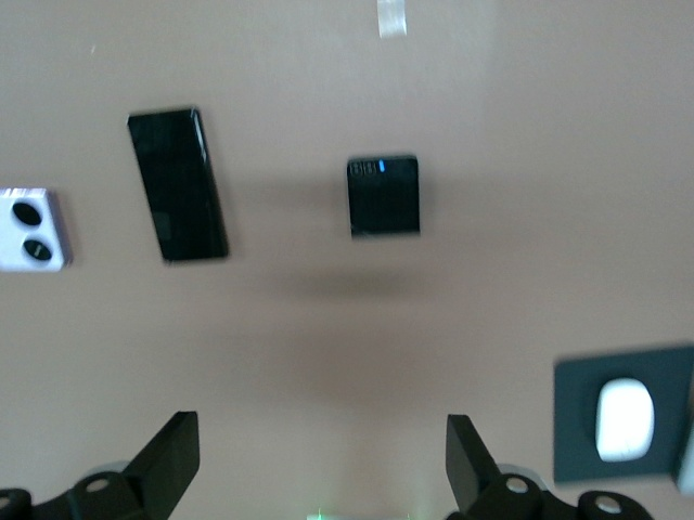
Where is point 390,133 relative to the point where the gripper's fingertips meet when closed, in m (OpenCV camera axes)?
(0.050, -0.190, 0.244)

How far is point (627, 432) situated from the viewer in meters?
0.50

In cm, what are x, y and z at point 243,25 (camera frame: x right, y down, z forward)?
(-9.7, -21.7, 37.9)

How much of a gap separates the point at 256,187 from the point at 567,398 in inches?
17.41

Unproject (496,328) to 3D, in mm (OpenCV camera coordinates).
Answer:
(168, 74, 483)

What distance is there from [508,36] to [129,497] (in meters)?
0.42

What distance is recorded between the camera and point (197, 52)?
38.9cm

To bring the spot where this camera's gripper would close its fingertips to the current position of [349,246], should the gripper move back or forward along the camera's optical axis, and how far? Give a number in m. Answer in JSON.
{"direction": "forward", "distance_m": 0.289}

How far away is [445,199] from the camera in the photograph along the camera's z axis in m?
0.43

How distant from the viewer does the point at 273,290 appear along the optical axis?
18.77 inches

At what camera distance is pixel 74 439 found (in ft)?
1.88

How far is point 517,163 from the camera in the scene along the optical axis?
41.4 centimetres

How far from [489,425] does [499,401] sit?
3.8 centimetres

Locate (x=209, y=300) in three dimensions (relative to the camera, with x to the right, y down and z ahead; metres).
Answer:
(-0.162, 0.042, 0.485)

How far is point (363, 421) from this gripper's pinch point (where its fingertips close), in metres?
0.40

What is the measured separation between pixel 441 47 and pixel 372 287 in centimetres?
24.8

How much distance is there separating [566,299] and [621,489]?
307 millimetres

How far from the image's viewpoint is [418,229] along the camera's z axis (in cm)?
43.6

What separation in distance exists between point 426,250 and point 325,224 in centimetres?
11.1

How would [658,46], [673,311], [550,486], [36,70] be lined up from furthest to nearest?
1. [550,486]
2. [673,311]
3. [36,70]
4. [658,46]

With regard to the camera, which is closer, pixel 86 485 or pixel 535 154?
pixel 86 485

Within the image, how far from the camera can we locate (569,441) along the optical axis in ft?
1.75

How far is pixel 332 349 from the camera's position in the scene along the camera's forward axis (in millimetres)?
502

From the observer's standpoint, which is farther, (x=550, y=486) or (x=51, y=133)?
(x=550, y=486)

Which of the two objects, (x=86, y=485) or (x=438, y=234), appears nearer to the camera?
(x=86, y=485)

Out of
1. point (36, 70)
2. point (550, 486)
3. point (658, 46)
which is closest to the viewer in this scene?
point (658, 46)

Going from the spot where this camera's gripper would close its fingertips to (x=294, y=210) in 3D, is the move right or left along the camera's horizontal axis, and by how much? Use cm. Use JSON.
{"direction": "left", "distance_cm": 4.8}
